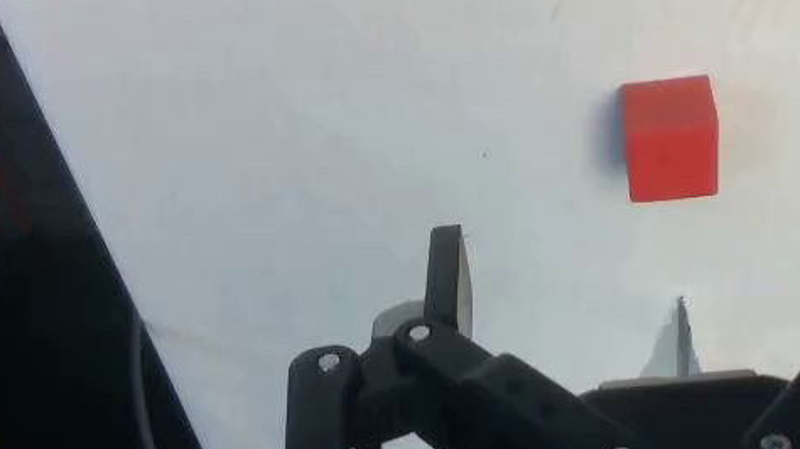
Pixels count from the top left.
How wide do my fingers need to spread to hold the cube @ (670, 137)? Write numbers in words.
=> five centimetres
